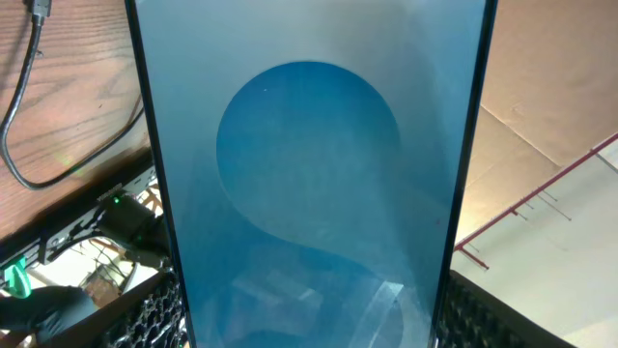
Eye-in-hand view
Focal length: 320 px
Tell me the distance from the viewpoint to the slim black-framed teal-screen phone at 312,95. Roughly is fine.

About 7 cm from the camera.

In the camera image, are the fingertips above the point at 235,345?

Yes.

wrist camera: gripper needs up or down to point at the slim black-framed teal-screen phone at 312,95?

Shift up.

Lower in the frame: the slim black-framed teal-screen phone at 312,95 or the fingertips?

In the frame, the fingertips appear lower than the slim black-framed teal-screen phone at 312,95.

